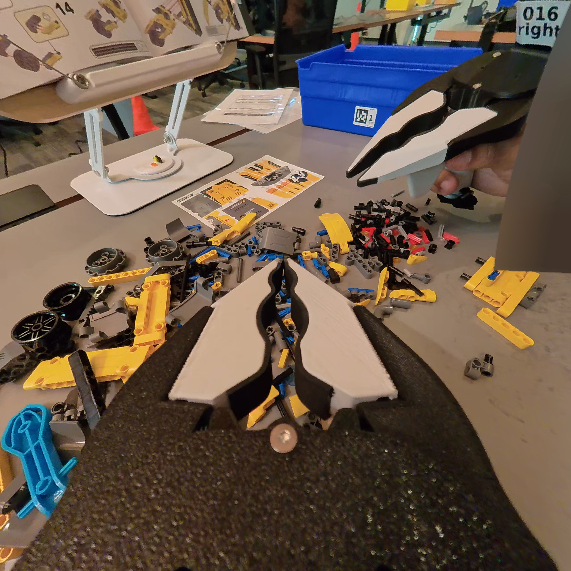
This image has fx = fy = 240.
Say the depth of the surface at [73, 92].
8.4 inches
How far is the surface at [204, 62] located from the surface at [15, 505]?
17.5 inches
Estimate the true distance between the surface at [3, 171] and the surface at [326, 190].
125.6 inches
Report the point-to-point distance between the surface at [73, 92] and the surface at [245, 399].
12.1 inches
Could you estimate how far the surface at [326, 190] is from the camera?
13.8 inches
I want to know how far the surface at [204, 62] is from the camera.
12.1 inches
